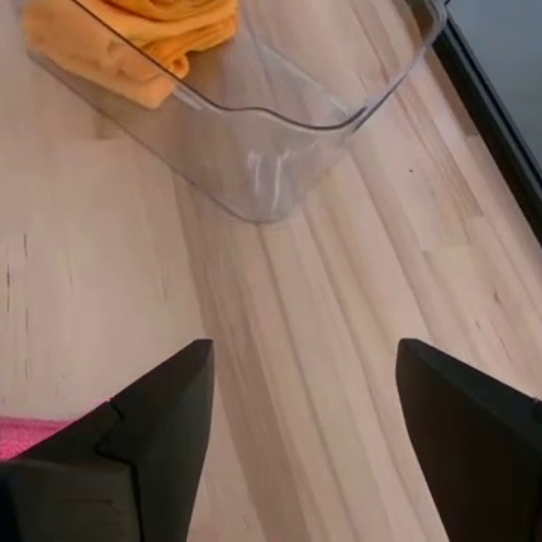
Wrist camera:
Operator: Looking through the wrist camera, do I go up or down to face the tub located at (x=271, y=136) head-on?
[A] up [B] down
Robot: [A]
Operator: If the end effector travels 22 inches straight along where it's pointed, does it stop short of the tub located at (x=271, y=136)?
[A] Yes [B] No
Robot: [B]
